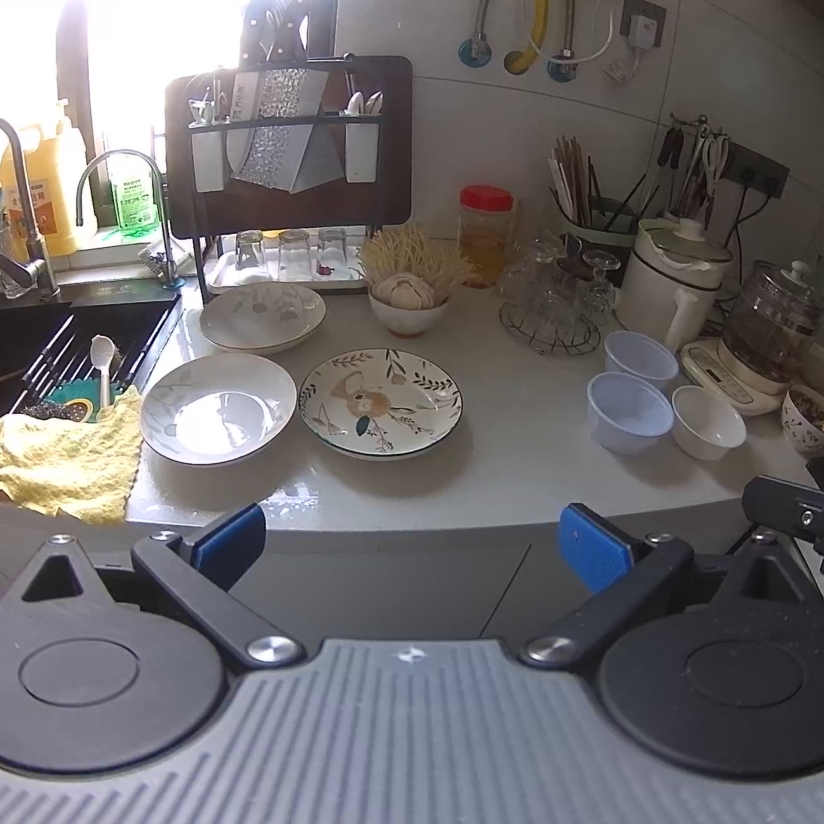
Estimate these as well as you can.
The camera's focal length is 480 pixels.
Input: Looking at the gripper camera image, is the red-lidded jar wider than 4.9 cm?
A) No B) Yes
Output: B
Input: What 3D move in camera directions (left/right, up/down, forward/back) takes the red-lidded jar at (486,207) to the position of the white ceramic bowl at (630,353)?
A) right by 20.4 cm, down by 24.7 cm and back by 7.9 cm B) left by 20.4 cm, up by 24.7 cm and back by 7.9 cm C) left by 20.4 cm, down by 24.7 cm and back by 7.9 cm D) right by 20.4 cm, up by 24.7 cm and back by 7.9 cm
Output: A
